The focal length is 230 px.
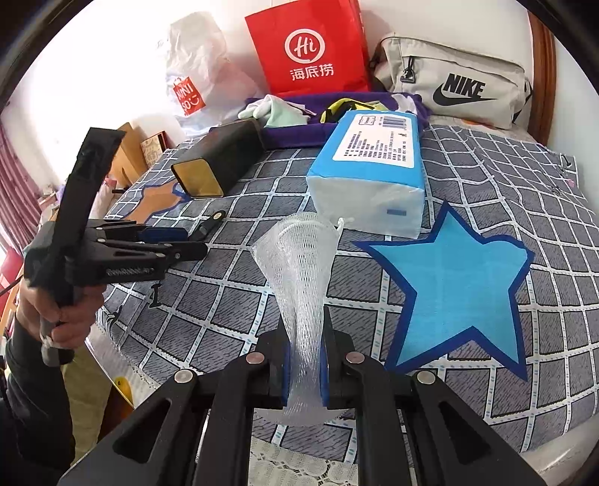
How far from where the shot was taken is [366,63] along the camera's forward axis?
0.345 m

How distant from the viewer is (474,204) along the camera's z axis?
0.180 metres

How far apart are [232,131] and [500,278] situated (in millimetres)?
336

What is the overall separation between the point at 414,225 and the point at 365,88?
0.390 metres

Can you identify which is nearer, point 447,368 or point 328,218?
point 447,368

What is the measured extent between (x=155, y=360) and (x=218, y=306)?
0.076m

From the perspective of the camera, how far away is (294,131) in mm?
293

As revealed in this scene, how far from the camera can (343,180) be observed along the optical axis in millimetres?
156

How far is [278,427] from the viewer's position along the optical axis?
0.108 m

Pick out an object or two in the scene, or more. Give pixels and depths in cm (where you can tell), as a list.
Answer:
- blue star (460, 287): 13.6 cm
- white mesh pouch (300, 277)

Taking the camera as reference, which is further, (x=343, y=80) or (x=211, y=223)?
(x=343, y=80)

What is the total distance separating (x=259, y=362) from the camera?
0.073 metres

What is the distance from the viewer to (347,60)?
1.095 ft

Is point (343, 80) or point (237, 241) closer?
point (237, 241)

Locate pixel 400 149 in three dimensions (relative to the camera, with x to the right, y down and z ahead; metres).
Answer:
(0.078, -0.087, 0.164)

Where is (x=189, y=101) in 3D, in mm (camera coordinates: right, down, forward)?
(-266, -356, 398)

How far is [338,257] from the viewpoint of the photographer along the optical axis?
6.90 inches

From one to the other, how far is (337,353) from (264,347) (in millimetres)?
28
